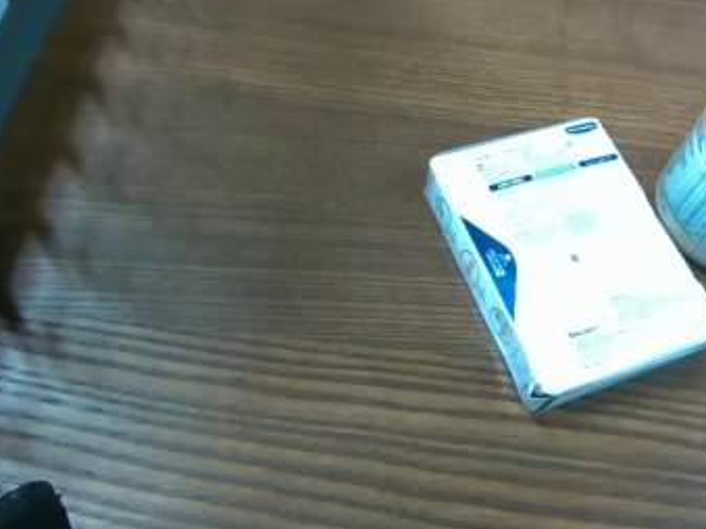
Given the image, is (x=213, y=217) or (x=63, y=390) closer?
(x=63, y=390)

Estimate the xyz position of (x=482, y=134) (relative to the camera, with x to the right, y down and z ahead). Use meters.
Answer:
(0.061, -0.061, 0.314)

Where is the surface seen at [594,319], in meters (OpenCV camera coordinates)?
(0.089, 0.020, 0.242)

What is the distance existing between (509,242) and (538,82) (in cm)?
11.6

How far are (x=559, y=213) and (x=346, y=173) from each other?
0.10 meters

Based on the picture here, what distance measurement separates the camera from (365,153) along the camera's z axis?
0.31m

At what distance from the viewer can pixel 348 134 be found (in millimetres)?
312

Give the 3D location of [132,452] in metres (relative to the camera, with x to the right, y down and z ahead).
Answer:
(-0.076, 0.066, 0.242)

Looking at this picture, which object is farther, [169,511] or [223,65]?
[223,65]

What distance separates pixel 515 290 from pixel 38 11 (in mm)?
243

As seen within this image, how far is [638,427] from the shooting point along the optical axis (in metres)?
0.25

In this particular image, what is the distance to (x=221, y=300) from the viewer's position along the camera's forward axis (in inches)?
10.64

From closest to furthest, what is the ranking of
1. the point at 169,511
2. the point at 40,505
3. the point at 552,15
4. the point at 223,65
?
the point at 40,505 < the point at 169,511 < the point at 223,65 < the point at 552,15

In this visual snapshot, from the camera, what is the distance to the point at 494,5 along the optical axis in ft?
1.18

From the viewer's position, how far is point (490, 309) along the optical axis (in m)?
0.26

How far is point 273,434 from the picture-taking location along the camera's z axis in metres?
0.24

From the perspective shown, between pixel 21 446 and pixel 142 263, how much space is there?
79mm

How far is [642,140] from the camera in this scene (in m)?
0.32

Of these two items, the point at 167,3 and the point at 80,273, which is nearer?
the point at 80,273

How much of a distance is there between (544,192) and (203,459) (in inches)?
6.47

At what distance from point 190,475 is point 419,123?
182mm

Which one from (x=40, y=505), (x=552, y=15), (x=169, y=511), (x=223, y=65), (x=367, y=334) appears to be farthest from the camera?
(x=552, y=15)

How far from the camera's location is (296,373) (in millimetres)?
256
